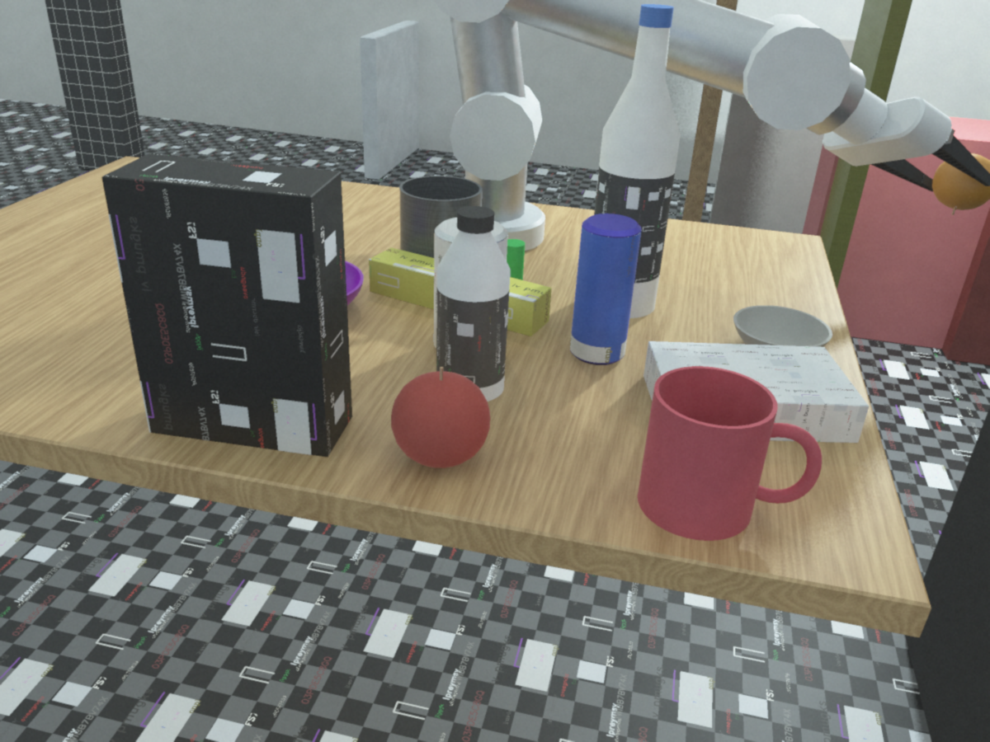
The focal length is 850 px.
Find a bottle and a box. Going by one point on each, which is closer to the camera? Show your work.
Bottle: pixel (473, 303), depth ~ 68.6 cm
Box: pixel (235, 299), depth ~ 60.0 cm
Depths: 60.0 < 68.6
Closer: box
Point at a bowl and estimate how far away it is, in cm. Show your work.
Pixel: (780, 326)
Edge pixels: (734, 324), (828, 327)
Size in pixels = sqrt((828 - 734)**2 + (327 - 324)**2) = 94 px
True size ~ 9.1 cm
Depth = focal length * true size / size in pixels = 850 * 9.1 / 94 = 82.3 cm
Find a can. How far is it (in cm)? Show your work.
Pixel: (604, 288)
Edge pixels: (594, 364), (613, 215)
Size in pixels = sqrt((613 - 594)**2 + (364 - 215)**2) = 150 px
True size ~ 13.9 cm
Depth = focal length * true size / size in pixels = 850 * 13.9 / 150 = 78.8 cm
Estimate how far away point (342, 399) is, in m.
0.673
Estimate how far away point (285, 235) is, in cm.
56.9
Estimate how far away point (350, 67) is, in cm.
389.7
